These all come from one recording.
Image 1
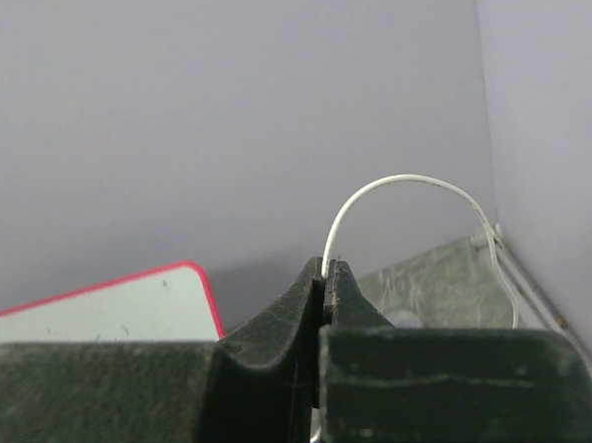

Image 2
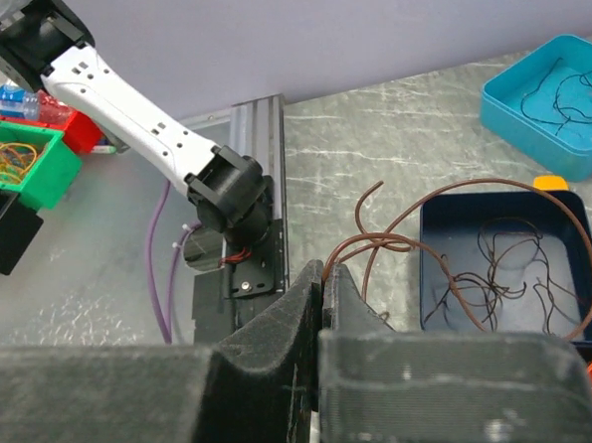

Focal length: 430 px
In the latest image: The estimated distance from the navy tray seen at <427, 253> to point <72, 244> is 54.5 centimetres.
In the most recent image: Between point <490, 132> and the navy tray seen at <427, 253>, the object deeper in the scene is point <490, 132>.
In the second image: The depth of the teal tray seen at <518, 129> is 55.9 centimetres.
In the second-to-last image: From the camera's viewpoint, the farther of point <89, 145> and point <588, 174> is point <89, 145>.
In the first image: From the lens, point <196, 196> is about 61.3 centimetres away.
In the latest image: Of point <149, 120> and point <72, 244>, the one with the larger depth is point <72, 244>.
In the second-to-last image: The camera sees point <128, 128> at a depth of 54.5 centimetres.
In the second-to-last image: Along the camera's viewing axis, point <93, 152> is 56.0 centimetres out.
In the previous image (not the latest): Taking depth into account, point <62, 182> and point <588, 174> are 60.8 centimetres apart.
